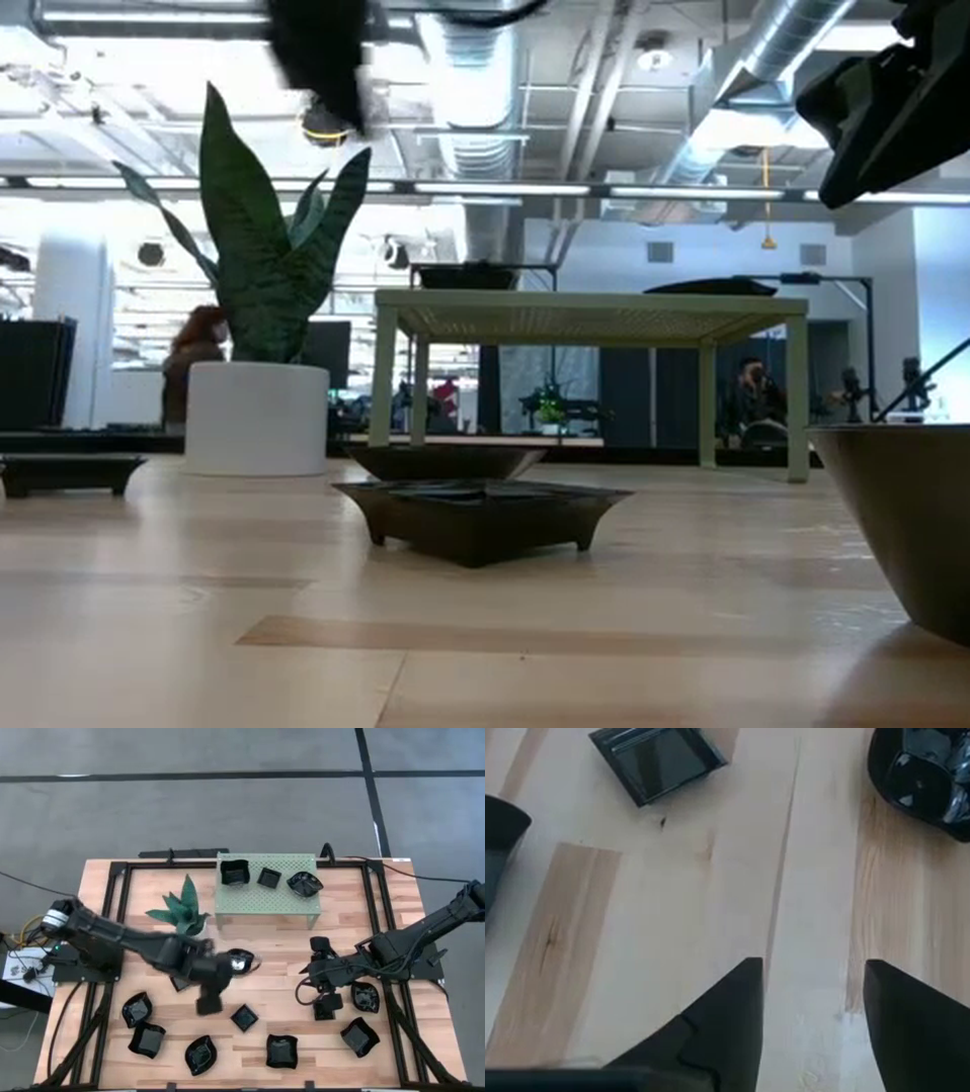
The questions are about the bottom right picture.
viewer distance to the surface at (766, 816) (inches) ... 11
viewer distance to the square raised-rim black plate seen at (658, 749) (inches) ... 11
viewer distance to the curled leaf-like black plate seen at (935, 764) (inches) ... 11
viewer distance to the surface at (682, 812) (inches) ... 11
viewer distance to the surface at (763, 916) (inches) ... 10
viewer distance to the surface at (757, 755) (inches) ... 12
